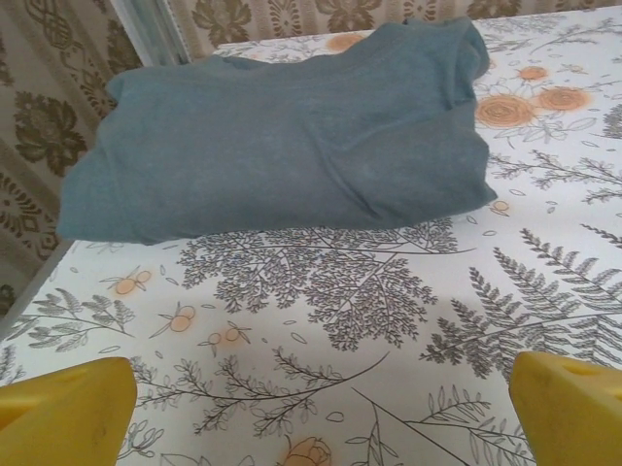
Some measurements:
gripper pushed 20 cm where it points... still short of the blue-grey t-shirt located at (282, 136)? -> no
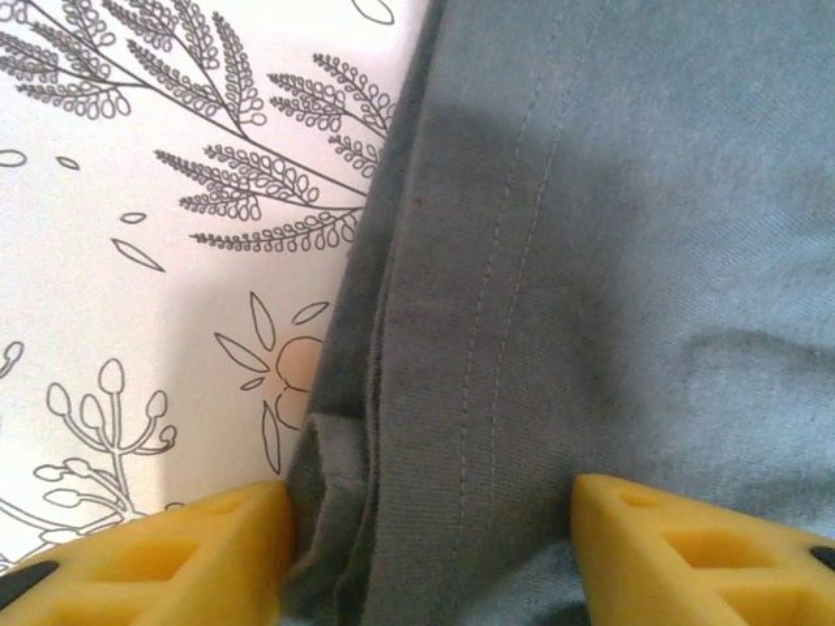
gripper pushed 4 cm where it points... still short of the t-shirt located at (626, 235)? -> no
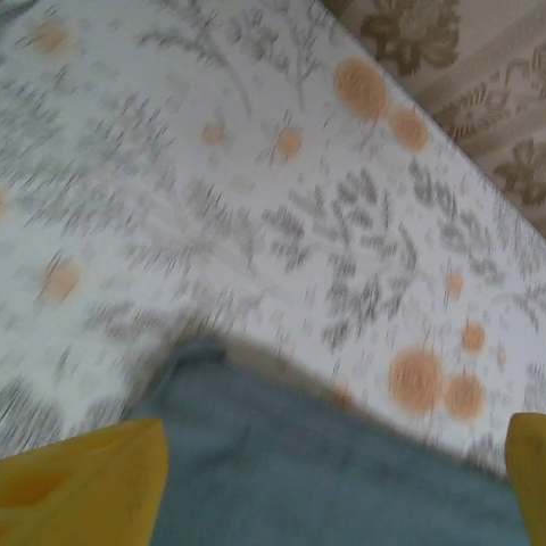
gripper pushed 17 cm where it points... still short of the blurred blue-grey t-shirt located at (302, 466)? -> no
